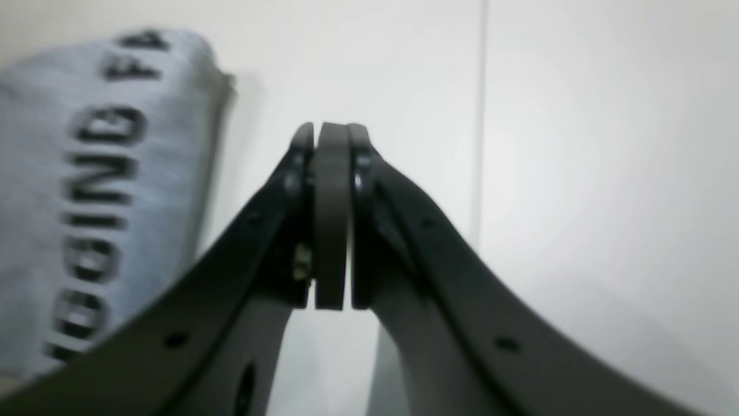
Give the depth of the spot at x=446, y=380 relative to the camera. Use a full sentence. The camera sees the spot at x=446, y=380 at a depth of 65 mm.
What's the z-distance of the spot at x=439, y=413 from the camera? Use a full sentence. The picture puts the spot at x=439, y=413 at a depth of 71 mm.
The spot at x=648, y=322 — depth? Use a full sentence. Measured from the camera, the spot at x=648, y=322 is 161 mm away.
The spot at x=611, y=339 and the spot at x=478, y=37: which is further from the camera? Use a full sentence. Between the spot at x=611, y=339 and the spot at x=478, y=37, the more distant from the lens is the spot at x=478, y=37.
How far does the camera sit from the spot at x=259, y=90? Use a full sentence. The spot at x=259, y=90 sits 235 mm from the camera.
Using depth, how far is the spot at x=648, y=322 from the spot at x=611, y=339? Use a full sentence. The Euclidean distance from the spot at x=648, y=322 to the spot at x=611, y=339 measures 14 mm.
